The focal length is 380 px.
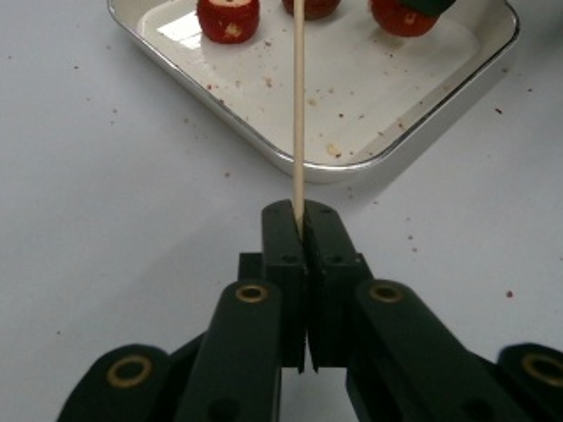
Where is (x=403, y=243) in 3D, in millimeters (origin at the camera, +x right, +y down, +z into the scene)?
(43, 12, 139)

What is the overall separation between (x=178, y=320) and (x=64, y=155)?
8.2 cm

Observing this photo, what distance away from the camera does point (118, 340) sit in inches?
4.47

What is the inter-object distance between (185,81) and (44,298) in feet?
0.306

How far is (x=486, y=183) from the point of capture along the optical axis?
15.6 centimetres

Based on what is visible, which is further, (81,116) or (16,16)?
(16,16)

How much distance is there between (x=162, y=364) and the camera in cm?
5.6

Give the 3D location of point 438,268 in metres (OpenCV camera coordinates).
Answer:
(0.054, 0.020, 0.136)

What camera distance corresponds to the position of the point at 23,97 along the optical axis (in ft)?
0.517

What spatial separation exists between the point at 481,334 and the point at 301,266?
3.25 inches

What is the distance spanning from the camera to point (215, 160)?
15.0cm

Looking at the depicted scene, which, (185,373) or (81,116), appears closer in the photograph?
(185,373)

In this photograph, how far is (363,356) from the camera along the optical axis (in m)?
0.069

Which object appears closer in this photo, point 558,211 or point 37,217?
point 37,217

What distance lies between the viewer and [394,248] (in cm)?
13.8

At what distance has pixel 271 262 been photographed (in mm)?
76
